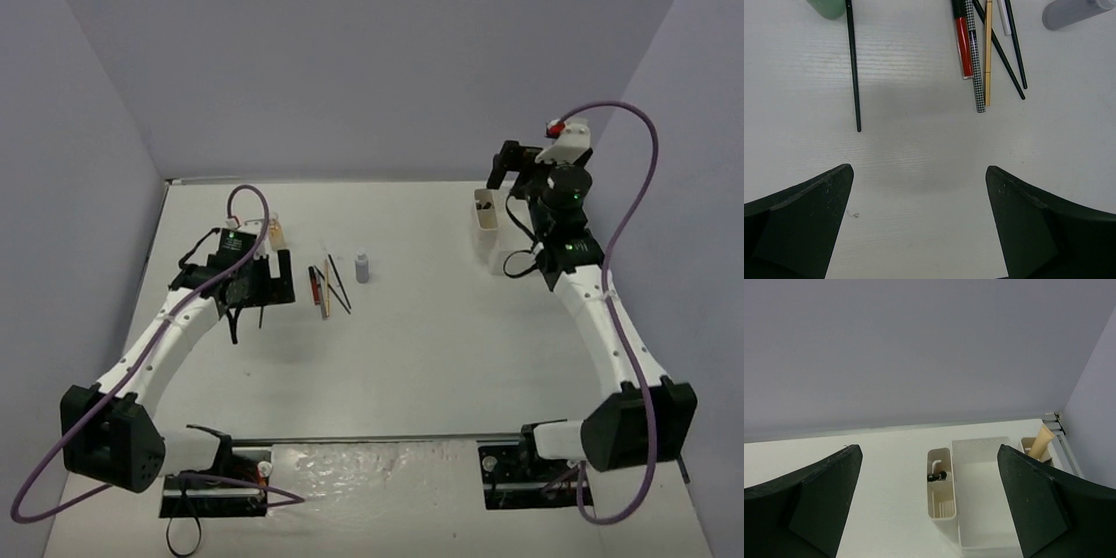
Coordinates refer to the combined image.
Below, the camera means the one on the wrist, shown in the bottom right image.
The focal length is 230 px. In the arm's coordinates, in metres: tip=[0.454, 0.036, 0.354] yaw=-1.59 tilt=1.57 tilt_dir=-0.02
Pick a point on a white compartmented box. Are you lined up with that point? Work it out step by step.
White compartmented box: at (985, 447)
Spot straight below the gripper: (948, 556)
Gap right in the image ≈ 0.090 m
Gap up in the image ≈ 0.190 m
Image right, in the arm's axes = (cos(yaw), sin(yaw)) = (cos(-1.59), sin(-1.59)) = (-0.019, -1.000)
Image up, in the arm's axes = (-sin(yaw), cos(yaw)) = (1.000, -0.019)
Move = gap right × image right + gap up × image up = 0.090 × (-0.019, -1.000) + 0.190 × (1.000, -0.019) = (0.188, -0.094) m
New position = tip + move = (0.454, 0.036) + (0.188, -0.094) = (0.642, -0.058) m
Distance to move = √(0.188² + (-0.094)²) = 0.210 m
Lined up (within 0.02 m)? 0.210 ≥ 0.02, so no
